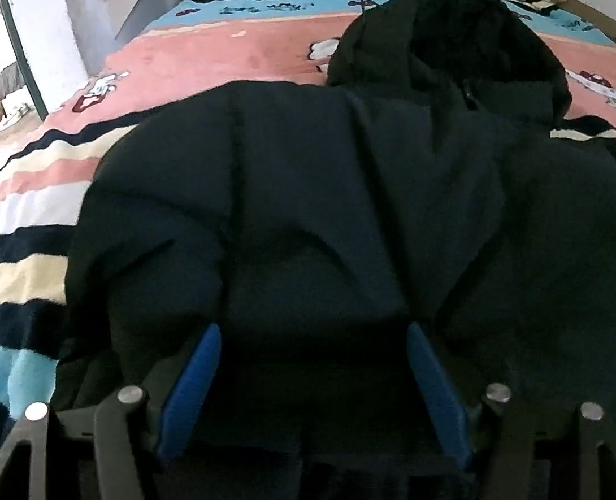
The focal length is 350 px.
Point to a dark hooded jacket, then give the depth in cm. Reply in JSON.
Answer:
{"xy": [375, 192], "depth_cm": 12.8}

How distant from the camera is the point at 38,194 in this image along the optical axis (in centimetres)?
27.2

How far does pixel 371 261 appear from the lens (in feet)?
0.395

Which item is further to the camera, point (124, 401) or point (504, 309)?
point (504, 309)

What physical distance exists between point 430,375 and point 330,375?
0.132 ft

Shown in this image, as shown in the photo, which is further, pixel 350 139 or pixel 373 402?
pixel 350 139

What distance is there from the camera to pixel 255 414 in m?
0.110

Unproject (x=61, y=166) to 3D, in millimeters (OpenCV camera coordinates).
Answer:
(-264, -85, 295)

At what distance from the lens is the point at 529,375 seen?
9.7 cm

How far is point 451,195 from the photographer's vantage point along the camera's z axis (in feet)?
0.405

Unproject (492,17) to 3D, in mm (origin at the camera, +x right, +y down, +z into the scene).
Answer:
(253, -316, 348)

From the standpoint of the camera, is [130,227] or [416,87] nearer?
[130,227]

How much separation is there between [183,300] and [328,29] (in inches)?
25.33

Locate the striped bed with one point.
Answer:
(8, 260)

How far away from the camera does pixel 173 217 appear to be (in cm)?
12.2

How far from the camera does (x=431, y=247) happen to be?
120mm

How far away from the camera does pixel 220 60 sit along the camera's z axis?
0.471 metres

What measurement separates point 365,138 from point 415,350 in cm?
8.3

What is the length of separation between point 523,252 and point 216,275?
0.377 ft
